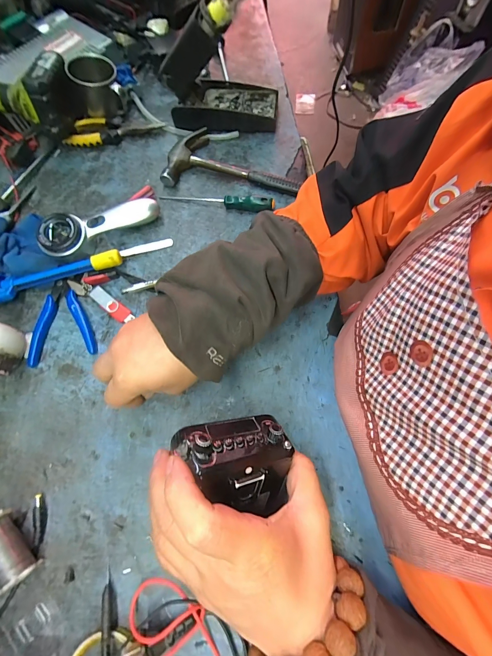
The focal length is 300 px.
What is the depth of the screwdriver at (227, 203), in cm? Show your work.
Edge pixels: (161, 196), (274, 208)
Physical size across the line of sight ≈ 15.9 cm
Size in the image = √((274 - 161)² + (208 - 196)²) = 114 px
Distance = focal length · physical size / size in the image = 300 · 15.9 / 114 = 41.8 cm
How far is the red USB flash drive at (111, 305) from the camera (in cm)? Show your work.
Edge pixels: (91, 288), (132, 319)
Physical size across the line of sight ≈ 6.5 cm
Size in the image = √((132 - 91)² + (319 - 288)²) = 51 px
Distance = focal length · physical size / size in the image = 300 · 6.5 / 51 = 38.2 cm
